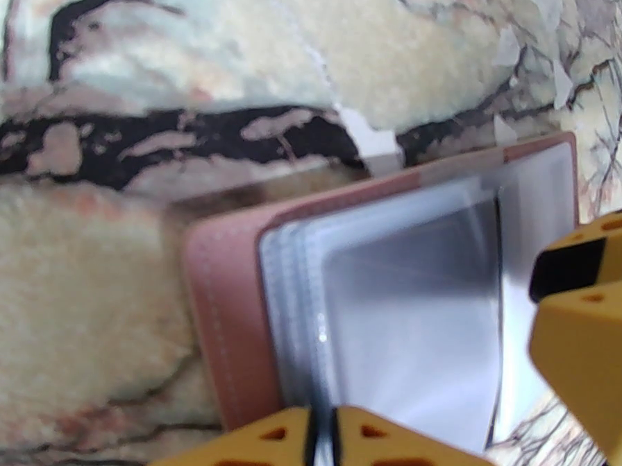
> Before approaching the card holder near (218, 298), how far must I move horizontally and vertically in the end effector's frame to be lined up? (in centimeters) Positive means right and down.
(-1.5, -2.7)
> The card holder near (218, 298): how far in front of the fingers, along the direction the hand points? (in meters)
0.006
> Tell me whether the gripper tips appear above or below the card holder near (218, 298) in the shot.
below
